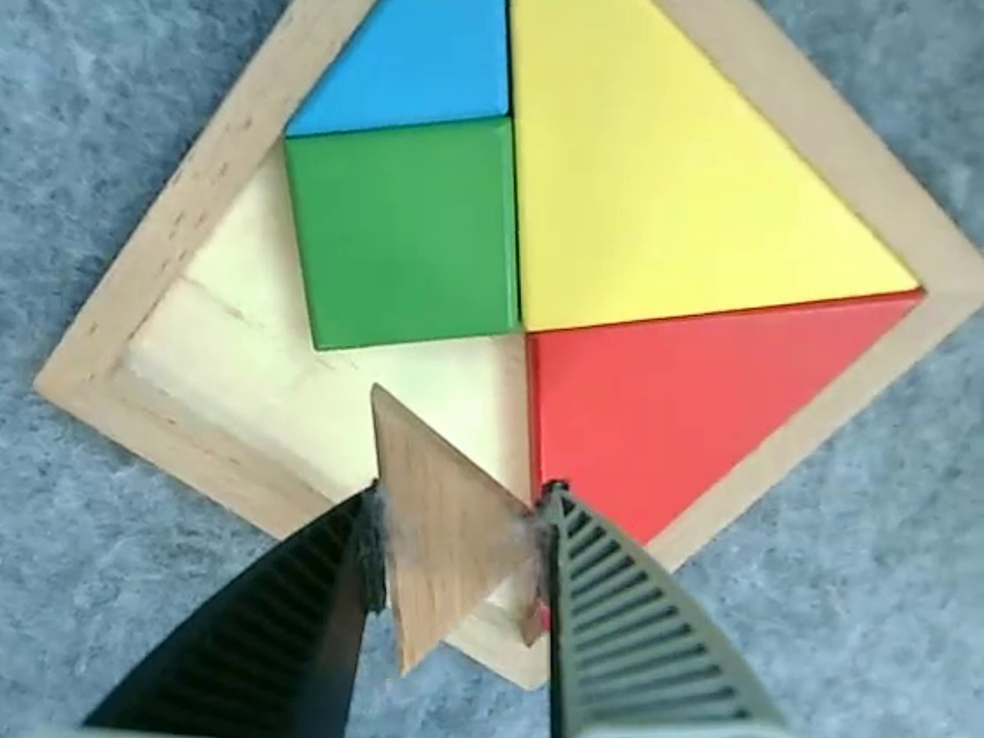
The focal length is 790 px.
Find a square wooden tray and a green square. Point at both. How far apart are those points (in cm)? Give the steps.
Square wooden tray: at (166, 242), depth ≈ 12.8 cm
Green square: at (406, 235), depth ≈ 12.8 cm
Difference in the image plane ≈ 3.9 cm
Depth difference = 12.8 − 12.8 = 0.0 cm
Distance = √(difference in the image plane² + depth difference²) = √(3.9² + 0.0²) = 3.9 cm
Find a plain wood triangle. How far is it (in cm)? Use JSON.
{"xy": [443, 541], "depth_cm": 12.0}
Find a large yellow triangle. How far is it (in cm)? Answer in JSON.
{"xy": [672, 153], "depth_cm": 12.5}
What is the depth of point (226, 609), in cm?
9.9
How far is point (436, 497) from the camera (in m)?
0.118
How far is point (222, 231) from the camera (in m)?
0.134
